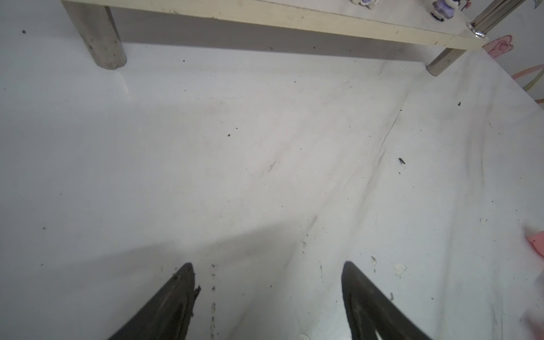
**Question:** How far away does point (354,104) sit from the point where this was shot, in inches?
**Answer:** Roughly 9.0 inches from the viewpoint.

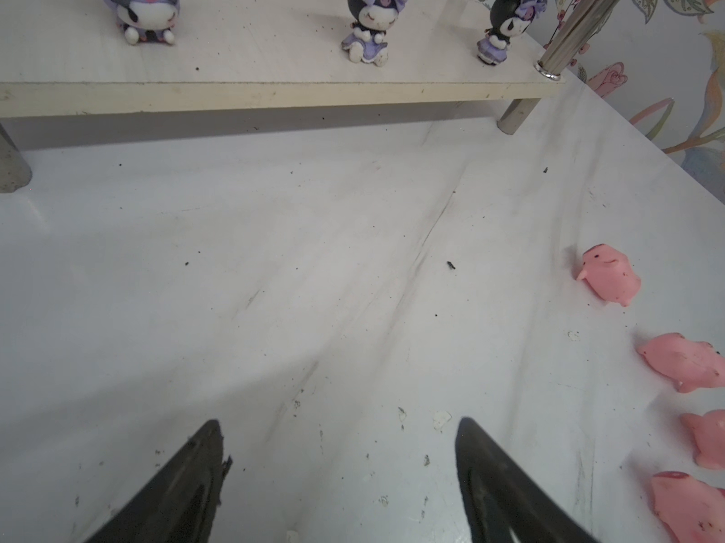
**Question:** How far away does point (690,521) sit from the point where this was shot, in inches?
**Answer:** Roughly 7.4 inches from the viewpoint.

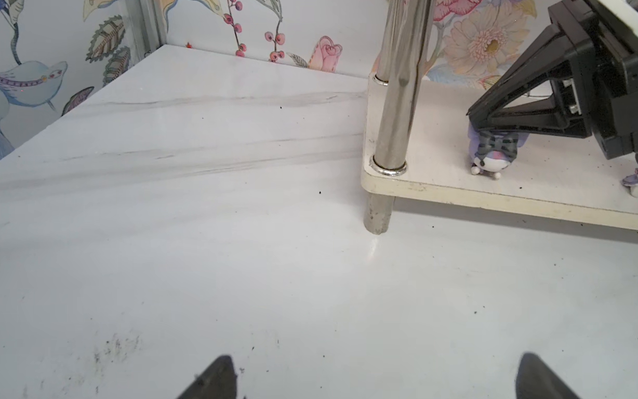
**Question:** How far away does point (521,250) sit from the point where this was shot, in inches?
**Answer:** Roughly 12.0 inches from the viewpoint.

